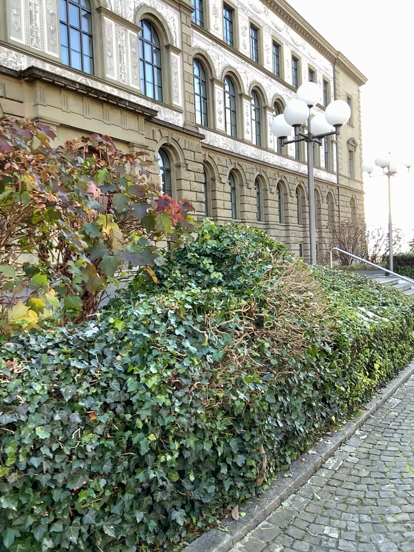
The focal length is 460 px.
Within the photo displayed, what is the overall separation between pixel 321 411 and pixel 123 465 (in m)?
2.36

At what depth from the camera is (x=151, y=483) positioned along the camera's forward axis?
94.8 inches

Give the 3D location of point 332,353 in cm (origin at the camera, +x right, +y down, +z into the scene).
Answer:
(125, 83, 456)

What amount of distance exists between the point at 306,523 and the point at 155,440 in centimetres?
123

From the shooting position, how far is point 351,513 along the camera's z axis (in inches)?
118

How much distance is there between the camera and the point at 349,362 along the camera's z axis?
482 cm

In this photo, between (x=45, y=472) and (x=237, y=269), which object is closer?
(x=45, y=472)

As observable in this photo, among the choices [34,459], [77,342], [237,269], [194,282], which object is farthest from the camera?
[237,269]

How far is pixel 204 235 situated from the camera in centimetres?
407

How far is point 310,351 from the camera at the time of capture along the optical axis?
3.94 metres

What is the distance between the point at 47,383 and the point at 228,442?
1.36 metres

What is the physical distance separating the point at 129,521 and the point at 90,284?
4.47ft

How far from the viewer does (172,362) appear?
8.59 feet

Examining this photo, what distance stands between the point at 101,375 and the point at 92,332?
11.1 inches

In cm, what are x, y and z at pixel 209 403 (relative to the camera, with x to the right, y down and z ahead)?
(2, 81, 280)

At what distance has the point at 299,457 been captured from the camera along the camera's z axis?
3721 mm

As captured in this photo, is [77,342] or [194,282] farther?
[194,282]

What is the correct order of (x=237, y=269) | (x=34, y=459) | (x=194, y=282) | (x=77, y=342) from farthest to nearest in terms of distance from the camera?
1. (x=237, y=269)
2. (x=194, y=282)
3. (x=77, y=342)
4. (x=34, y=459)

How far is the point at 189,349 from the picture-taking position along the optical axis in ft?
9.02

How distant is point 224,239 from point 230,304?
101 centimetres

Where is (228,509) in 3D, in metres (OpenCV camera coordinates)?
(0.14, 1.53, 2.94)

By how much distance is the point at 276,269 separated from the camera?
4.04m
